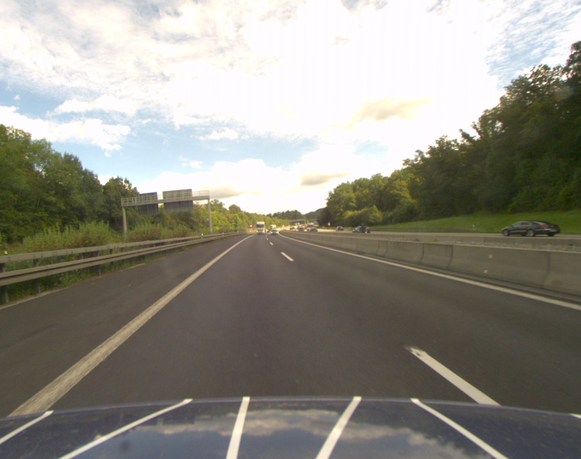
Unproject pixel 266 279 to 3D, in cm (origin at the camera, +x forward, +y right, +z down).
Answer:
(1083, -92, 165)

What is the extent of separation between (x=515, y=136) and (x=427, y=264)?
7003 centimetres

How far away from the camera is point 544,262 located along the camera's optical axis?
835 cm

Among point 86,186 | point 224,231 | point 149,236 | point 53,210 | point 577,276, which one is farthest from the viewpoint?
point 224,231

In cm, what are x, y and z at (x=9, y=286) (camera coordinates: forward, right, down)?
(725, -704, 142)

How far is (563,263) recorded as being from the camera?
7896 mm

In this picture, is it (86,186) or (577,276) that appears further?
(86,186)

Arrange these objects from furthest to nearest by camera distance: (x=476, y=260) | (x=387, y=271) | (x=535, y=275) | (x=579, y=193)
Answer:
(x=579, y=193), (x=387, y=271), (x=476, y=260), (x=535, y=275)

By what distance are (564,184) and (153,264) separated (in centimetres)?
5836

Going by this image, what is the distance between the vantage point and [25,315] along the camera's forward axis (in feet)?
20.7

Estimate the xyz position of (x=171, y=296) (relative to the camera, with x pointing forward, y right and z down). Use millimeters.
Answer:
(8188, -3185, 1734)

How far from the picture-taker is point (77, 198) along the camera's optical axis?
40.7 m

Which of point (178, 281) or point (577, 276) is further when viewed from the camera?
point (178, 281)

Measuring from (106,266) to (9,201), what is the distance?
28.9 m

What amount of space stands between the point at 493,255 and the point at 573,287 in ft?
7.40

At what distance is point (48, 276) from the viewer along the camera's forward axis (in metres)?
8.80

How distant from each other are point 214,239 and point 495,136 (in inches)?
2667

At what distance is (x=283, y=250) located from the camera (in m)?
24.0

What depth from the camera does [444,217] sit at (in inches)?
3208

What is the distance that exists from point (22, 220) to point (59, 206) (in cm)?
688

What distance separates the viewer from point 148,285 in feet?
32.3

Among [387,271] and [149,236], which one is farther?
[149,236]

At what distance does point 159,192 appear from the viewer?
57.7 meters
